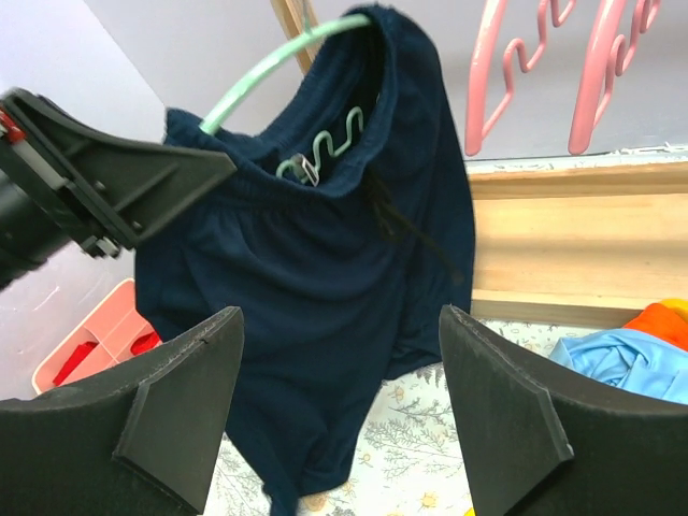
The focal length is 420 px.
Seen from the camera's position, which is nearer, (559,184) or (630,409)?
(630,409)

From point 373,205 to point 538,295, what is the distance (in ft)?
0.856

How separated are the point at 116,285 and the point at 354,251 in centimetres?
65.7

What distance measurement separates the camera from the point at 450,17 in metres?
0.614

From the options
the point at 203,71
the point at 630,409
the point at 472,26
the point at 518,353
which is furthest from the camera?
the point at 203,71

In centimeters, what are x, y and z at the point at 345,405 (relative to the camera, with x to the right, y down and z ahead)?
(0.1, 17.1, 50.4)

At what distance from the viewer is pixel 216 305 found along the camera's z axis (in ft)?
1.026

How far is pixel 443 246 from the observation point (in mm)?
531

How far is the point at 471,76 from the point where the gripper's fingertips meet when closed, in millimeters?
169

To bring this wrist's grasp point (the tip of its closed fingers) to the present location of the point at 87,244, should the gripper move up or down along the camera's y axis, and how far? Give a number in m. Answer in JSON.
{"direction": "up", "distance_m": 0.029}

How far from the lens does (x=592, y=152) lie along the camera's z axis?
71.5 centimetres

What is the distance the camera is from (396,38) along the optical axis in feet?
1.205

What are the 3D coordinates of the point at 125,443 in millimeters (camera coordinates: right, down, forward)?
(-37, 31, 71)

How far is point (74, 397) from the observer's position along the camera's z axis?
2.77 inches

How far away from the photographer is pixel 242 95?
0.286 metres

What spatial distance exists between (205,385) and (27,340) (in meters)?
0.800

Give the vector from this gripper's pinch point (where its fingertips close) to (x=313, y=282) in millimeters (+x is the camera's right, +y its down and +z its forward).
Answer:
(-27, -2, 232)

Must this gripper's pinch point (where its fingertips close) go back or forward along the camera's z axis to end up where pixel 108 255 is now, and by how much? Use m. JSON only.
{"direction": "forward", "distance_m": 0.097}

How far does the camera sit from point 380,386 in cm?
57.0

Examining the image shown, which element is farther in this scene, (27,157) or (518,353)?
(27,157)

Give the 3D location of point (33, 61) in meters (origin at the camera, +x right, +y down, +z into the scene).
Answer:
(-0.528, -0.341, 0.710)

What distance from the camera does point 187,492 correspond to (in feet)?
0.322

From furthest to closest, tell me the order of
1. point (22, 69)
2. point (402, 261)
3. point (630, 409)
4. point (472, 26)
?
point (22, 69) → point (472, 26) → point (402, 261) → point (630, 409)

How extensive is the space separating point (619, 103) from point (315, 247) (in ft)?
1.860

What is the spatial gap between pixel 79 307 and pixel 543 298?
0.801 metres

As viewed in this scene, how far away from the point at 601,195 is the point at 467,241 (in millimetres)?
266

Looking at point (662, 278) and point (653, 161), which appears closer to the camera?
point (662, 278)
